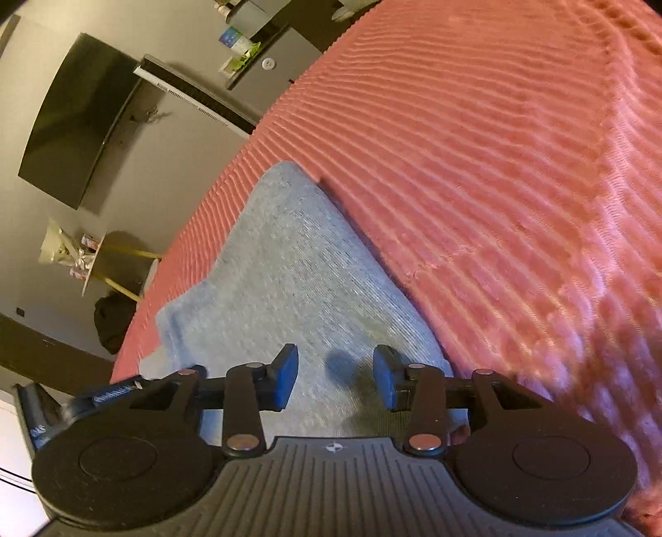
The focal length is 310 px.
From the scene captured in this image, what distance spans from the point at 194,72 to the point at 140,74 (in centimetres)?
31.2

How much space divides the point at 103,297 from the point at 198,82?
155.0 centimetres

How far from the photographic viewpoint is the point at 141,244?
177.1 cm

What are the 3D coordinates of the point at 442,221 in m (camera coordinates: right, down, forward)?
(0.061, -0.035, 0.169)

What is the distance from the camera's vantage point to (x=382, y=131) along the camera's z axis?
239 mm

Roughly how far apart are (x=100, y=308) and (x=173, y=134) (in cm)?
126.8

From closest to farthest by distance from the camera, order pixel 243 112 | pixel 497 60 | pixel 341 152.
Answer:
1. pixel 497 60
2. pixel 341 152
3. pixel 243 112

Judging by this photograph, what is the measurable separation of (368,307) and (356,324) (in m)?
0.011

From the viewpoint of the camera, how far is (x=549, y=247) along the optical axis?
4.79 inches

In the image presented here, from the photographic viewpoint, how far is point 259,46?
107.7 cm

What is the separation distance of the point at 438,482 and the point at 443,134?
21.0cm

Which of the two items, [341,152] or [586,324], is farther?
[341,152]

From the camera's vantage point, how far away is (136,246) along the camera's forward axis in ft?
5.776

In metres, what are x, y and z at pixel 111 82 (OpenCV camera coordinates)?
(-1.212, -1.063, 1.035)

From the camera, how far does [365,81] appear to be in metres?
0.297

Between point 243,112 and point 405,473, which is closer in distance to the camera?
point 405,473

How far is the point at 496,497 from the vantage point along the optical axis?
39mm

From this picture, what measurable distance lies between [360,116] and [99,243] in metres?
1.843

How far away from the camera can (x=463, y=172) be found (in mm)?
169

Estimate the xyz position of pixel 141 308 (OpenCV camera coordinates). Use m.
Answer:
(-0.477, 0.067, 0.631)

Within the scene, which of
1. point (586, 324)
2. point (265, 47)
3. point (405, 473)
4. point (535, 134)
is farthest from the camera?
point (265, 47)

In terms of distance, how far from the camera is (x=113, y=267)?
5.765 feet

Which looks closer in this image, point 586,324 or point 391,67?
point 586,324
